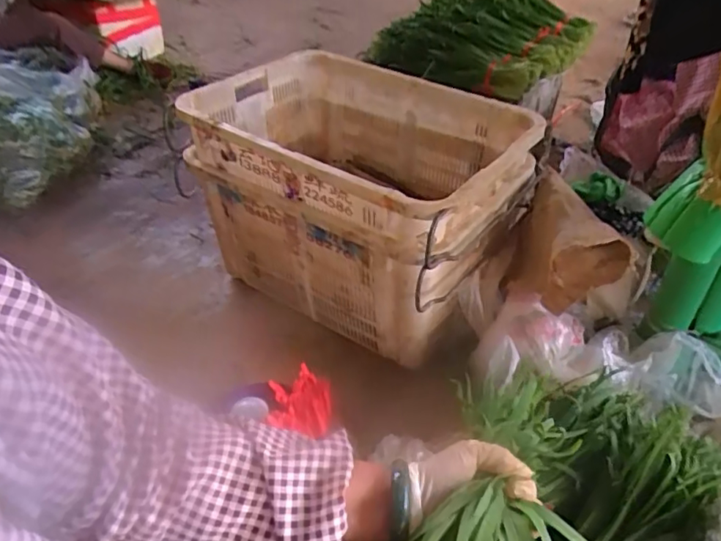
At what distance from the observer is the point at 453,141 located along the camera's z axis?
1.23 metres

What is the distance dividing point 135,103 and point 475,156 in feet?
5.66

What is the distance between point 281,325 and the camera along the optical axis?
129.5cm

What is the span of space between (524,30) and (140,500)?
5.088 ft

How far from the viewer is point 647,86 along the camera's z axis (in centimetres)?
131.5

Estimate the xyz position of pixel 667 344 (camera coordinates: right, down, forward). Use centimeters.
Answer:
(56.2, 13.5, 103.5)

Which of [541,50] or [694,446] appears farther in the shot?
[541,50]

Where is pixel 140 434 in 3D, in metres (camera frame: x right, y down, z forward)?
(-0.148, 0.110, 0.378)

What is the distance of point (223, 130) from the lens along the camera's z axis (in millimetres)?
1062

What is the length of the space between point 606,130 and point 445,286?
79.9 centimetres

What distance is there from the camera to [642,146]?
135.8cm

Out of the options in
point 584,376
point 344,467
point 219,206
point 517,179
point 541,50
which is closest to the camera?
point 344,467

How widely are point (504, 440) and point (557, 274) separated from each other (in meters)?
0.60

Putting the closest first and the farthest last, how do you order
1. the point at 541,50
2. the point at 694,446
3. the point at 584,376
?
the point at 694,446 < the point at 584,376 < the point at 541,50

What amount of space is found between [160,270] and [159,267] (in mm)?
11

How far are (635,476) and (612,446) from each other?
0.178ft

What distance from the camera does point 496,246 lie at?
1.10m

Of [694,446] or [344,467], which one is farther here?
[694,446]

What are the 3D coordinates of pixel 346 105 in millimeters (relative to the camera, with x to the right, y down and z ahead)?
(-34, -395, 1350)

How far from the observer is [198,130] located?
3.676 ft

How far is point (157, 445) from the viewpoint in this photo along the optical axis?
383 millimetres

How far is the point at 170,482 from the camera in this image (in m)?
0.38

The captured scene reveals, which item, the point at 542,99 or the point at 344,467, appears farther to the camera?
the point at 542,99
